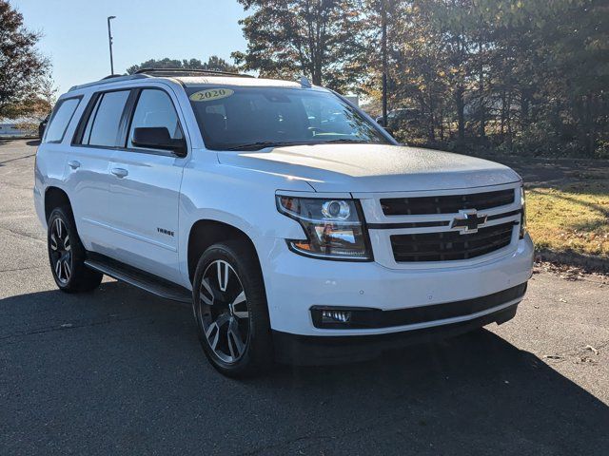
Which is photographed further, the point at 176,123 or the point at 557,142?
the point at 557,142

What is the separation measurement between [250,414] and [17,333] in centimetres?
249

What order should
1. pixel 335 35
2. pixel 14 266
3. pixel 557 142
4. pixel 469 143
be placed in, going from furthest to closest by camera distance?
pixel 335 35, pixel 469 143, pixel 557 142, pixel 14 266

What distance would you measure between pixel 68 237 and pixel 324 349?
359cm

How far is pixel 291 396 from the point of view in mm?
3736

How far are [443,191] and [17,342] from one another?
3.47 meters

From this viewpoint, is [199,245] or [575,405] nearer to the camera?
[575,405]

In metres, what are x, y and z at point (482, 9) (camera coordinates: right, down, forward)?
(2.68, -3.28, 9.18)

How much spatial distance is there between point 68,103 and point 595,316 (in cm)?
555

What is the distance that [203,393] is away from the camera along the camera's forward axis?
3797 mm

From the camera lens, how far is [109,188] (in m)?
5.21

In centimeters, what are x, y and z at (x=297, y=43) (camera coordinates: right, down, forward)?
(-35, -901, 2973)

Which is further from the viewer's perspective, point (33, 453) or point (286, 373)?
point (286, 373)

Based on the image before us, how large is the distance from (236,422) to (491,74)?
18.3 meters

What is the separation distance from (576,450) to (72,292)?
15.7 ft

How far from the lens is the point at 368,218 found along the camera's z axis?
3344 mm

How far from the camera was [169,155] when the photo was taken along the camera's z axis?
454 cm

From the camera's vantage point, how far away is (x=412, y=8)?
2119cm

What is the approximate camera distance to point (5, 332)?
5000mm

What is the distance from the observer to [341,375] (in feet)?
13.2

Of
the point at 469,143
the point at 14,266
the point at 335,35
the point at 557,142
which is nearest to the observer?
the point at 14,266

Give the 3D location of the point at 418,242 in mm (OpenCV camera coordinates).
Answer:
(639, 83, 3434)

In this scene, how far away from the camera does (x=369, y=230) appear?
3338 millimetres
